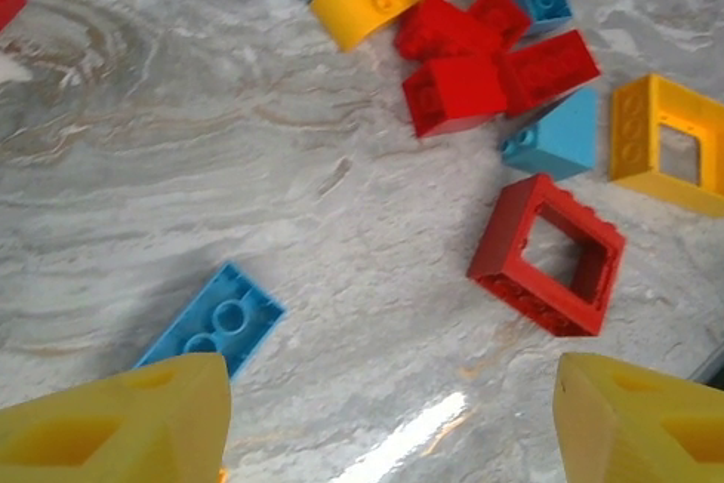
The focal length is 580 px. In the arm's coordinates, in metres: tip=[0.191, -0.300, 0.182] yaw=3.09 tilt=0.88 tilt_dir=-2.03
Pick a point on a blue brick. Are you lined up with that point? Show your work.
Blue brick: pixel (233, 314)
Going straight down, the gripper lands at: (213, 376)
Gap right in the image ~ 0.002 m
Gap up in the image ~ 0.023 m
Image right, in the arm's axes = (cos(yaw), sin(yaw)) = (cos(3.09), sin(3.09)) = (-0.999, 0.052)
Image up, in the arm's axes = (-sin(yaw), cos(yaw)) = (-0.052, -0.999)
Move = gap right * image right + gap up * image up = 0.002 * (-0.999, 0.052) + 0.023 * (-0.052, -0.999) = (-0.003, -0.023) m
Goal = tip + move = (0.191, -0.300) + (-0.003, -0.023) = (0.188, -0.323) m
Length of the move = sqrt((-0.003)**2 + (-0.023)**2) = 0.023 m
Lined up (within 0.02 m)? 0.023 >= 0.02, so no
